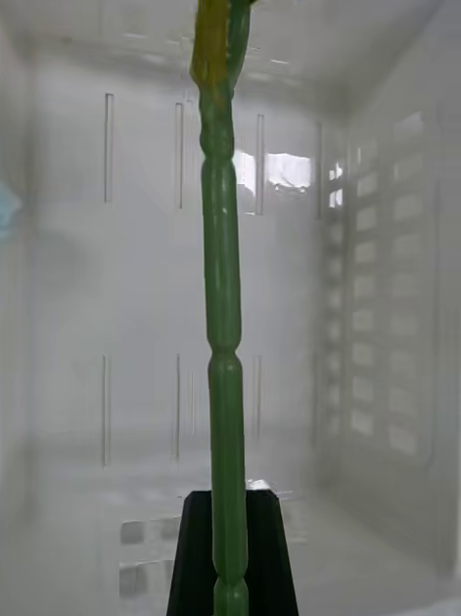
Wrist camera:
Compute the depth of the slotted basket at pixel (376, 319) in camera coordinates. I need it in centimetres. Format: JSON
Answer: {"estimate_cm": 28.3}
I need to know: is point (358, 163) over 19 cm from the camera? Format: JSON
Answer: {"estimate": true}
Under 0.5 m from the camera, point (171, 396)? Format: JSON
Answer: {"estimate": true}
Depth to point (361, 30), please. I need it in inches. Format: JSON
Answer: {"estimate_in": 9.6}
